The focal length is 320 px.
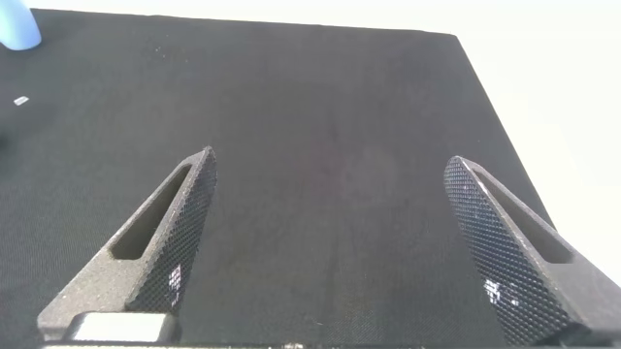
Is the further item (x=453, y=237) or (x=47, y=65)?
(x=47, y=65)

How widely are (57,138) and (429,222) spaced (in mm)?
478

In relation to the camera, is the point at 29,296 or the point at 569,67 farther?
the point at 569,67

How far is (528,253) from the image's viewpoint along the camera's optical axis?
8.5cm

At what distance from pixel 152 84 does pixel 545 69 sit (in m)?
0.679

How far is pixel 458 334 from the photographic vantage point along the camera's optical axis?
0.281 m

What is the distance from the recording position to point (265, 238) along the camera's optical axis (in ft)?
1.083

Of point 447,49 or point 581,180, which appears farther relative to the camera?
point 447,49

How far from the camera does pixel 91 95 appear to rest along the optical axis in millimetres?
464

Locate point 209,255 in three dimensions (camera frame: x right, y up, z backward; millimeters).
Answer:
(-100, -78, -316)

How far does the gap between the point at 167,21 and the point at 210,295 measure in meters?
0.545

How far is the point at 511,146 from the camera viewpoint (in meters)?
0.434

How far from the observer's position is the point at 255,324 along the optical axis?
27.8 centimetres

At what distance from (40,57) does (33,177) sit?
0.279m

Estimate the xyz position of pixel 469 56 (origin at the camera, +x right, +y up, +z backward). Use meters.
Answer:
(0.298, 0.225, -0.578)

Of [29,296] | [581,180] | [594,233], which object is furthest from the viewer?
[581,180]

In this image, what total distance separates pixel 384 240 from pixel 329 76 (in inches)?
11.82

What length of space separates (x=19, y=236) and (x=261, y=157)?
262mm

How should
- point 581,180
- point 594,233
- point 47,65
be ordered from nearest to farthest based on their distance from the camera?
point 594,233 < point 581,180 < point 47,65

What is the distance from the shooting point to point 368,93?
495mm

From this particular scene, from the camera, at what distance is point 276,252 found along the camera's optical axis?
321mm

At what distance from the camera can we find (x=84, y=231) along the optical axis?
1.060 feet

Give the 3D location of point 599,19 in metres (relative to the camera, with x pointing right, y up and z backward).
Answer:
(0.500, 0.272, -0.537)
